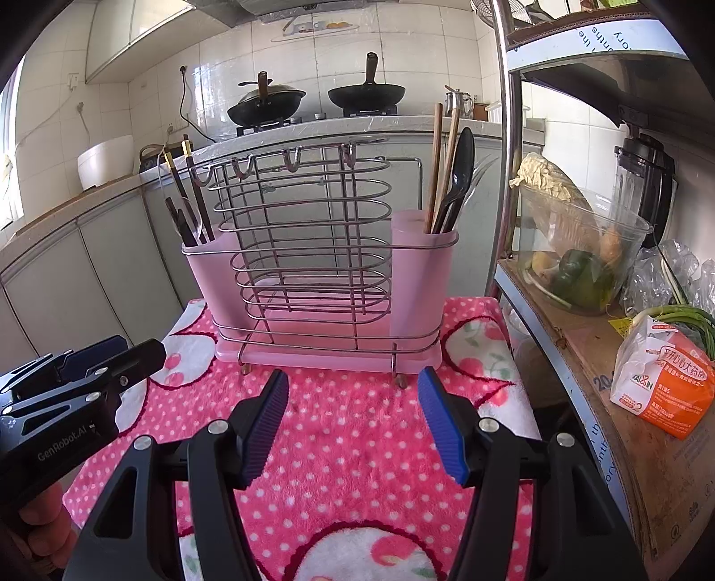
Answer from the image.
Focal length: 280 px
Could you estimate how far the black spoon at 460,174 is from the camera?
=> Its depth is about 6.7 in.
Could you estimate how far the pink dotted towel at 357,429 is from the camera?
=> Its depth is about 9.8 in.
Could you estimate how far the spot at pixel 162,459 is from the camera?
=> Its depth is about 2.4 in.
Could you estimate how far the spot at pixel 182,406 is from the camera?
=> Its depth is about 10.7 in.
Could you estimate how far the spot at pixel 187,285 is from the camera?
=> Its depth is about 42.1 in.
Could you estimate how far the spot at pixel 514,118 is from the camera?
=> Its depth is about 12.5 in.
